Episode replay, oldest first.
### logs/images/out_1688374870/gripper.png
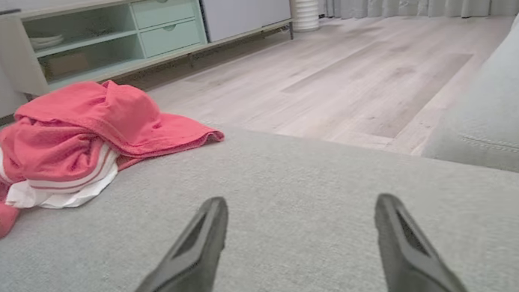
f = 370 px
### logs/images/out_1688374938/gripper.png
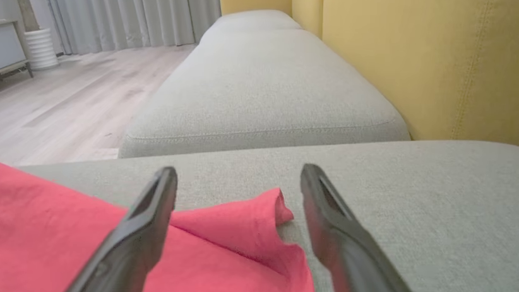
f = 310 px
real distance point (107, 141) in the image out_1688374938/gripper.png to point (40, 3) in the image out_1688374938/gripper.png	2.956 m.
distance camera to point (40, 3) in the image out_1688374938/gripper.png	3.193 m.
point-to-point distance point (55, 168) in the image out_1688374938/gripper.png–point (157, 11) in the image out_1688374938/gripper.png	3.532 m.
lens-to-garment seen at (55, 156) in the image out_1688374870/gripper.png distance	0.386 m.
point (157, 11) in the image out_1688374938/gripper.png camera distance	3.447 m.
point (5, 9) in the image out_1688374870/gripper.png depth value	1.955 m.
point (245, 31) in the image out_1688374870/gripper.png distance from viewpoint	2.710 m.
